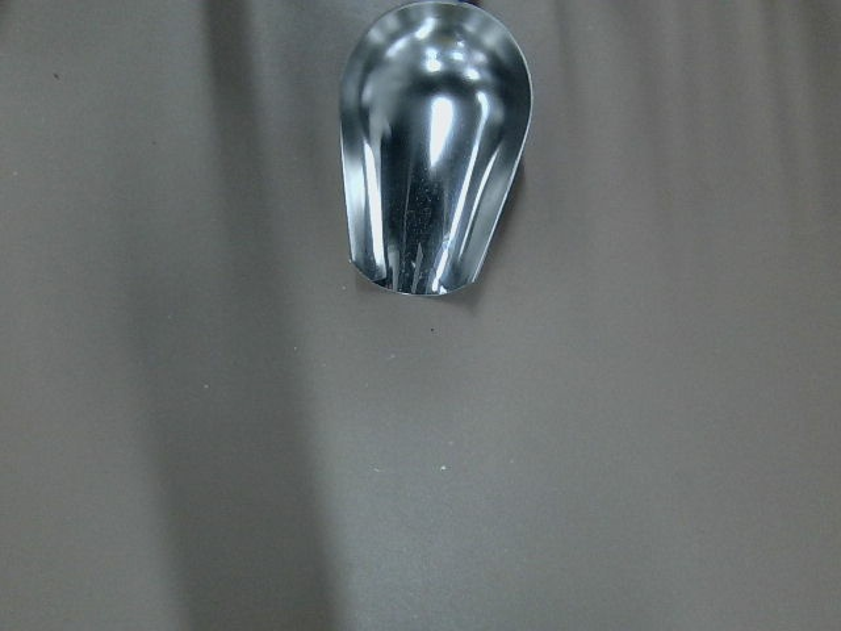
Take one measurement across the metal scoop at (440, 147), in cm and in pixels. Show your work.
Actual size ≈ 9.4 cm
Opposite edges: (342, 147), (522, 147)
Size in the image = 522 - 342 = 180 px
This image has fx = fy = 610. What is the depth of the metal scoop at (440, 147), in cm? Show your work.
Depth = focal length * actual size / size in the image = 610 * 9.4 / 180 = 31.9 cm
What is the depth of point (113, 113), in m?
0.339
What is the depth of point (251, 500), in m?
0.345
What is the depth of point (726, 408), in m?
0.355
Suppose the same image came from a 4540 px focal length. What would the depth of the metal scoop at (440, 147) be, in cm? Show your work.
Depth = focal length * actual size / size in the image = 4540 * 9.4 / 180 = 237.1 cm
